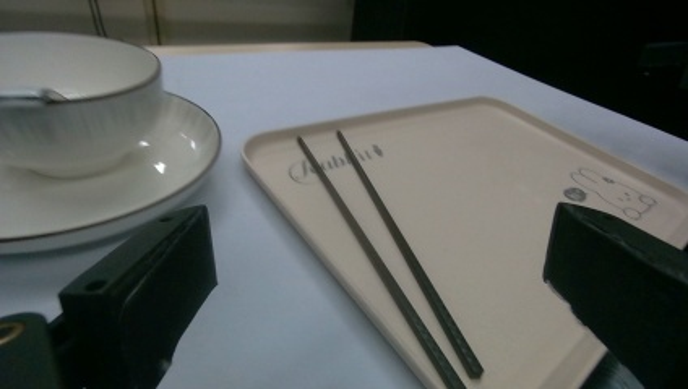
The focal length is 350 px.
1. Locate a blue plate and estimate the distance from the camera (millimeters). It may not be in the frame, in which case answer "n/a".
n/a
